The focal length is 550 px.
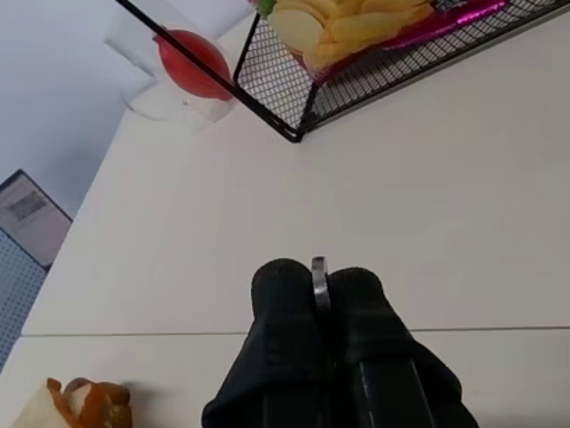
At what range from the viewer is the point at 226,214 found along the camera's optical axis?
1.407 feet

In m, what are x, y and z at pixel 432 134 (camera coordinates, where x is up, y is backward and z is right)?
(0.042, -0.299, 0.079)

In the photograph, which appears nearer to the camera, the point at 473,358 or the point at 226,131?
the point at 473,358

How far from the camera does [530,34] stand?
28.5 cm

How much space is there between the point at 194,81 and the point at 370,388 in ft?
1.57

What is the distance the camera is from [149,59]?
1.658 feet

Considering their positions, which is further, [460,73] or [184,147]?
[184,147]

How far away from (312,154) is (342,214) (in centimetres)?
7.3

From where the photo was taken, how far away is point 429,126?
304mm

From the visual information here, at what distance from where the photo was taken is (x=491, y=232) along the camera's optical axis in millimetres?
237

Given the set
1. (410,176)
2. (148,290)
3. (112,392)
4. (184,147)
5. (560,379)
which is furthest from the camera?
(184,147)

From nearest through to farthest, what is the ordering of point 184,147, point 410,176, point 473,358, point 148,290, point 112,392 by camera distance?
point 473,358
point 410,176
point 112,392
point 148,290
point 184,147

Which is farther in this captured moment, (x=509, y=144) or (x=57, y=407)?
(x=57, y=407)

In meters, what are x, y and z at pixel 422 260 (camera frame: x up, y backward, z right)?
(-0.022, -0.256, 0.064)

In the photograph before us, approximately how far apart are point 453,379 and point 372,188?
9.67 inches

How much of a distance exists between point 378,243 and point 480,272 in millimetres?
65

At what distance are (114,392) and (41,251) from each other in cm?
91.3

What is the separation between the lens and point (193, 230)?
460mm

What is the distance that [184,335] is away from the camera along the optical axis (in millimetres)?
380

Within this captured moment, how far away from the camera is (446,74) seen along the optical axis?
1.040ft

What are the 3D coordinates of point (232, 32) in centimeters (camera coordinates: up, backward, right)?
(21.4, -66.1, -6.3)

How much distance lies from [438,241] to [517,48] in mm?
112

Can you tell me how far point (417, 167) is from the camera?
29.3cm
